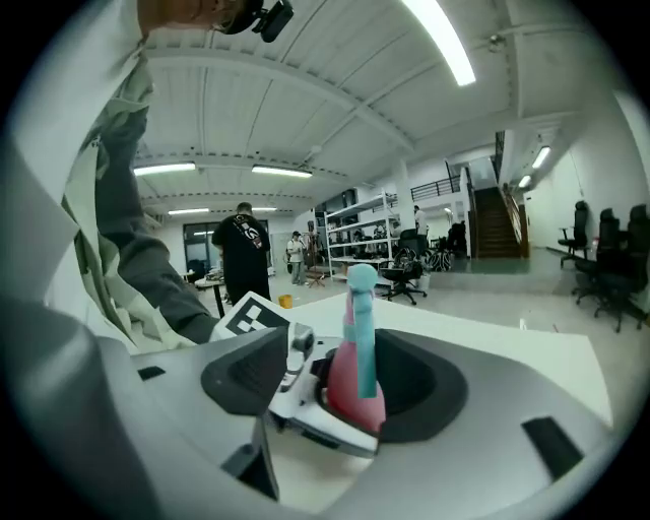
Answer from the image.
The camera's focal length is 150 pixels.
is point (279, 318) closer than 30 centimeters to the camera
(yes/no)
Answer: Yes
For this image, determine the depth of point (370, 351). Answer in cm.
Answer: I'd estimate 7.8 centimeters.
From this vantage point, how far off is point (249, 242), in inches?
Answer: That's 46.0 inches.
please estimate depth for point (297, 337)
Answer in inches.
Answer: About 5.9 inches.
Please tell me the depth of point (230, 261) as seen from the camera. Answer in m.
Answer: The camera is 1.125 meters from point (230, 261).
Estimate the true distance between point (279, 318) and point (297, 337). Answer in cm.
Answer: Roughly 2.8 centimeters.
